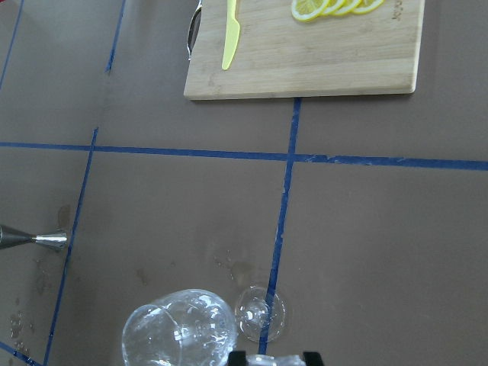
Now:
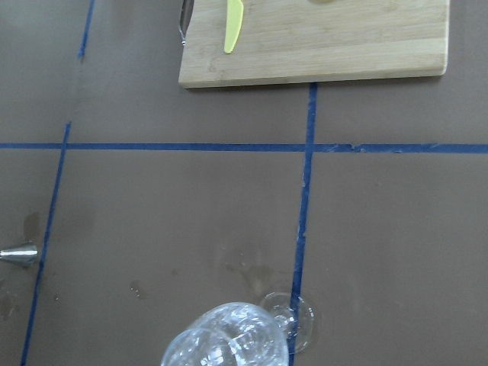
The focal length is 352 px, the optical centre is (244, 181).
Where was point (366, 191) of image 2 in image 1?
[337, 199]
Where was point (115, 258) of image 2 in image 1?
[127, 247]
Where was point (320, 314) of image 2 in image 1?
[291, 309]
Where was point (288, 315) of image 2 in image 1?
[262, 307]
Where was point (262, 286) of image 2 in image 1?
[244, 280]
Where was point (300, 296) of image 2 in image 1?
[275, 292]
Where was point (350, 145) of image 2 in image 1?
[326, 156]
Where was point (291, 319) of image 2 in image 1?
[263, 311]
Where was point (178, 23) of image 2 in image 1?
[186, 42]
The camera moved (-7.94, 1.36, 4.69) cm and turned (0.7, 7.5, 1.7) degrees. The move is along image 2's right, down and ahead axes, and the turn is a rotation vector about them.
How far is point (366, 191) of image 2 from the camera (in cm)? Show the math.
In image 1: (337, 199)
Lens distortion: small
Without the rotation = (337, 199) rotated by (-0.7, -7.5, -1.7) degrees = (290, 201)
Parallax in x = 290 − 366 = -76 px
Pixels from centre = 290 − 244 = 46 px
Depth = (focal length × move right − pixels from centre × move ahead) ÷ parallax = (352 × (-7.94) − 46 × 4.69) ÷ (-76) = (-2794.88 − 215.74) ÷ (-76) = -3010.62 ÷ (-76) = 39.6 cm
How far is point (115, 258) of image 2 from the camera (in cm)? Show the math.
In image 1: (127, 247)
Lens distortion: small
Without the rotation = (127, 247) rotated by (-0.7, -7.5, -1.7) degrees = (75, 260)
Parallax in x = 75 − 115 = -40 px
Pixels from centre = 75 − 244 = -169 px
Depth = (focal length × move right − pixels from centre × move ahead) ÷ parallax = (352 × (-7.94) − (-169) × 4.69) ÷ (-40) = (-2794.88 − (-792.61)) ÷ (-40) = -2002.27 ÷ (-40) = 50.1 cm
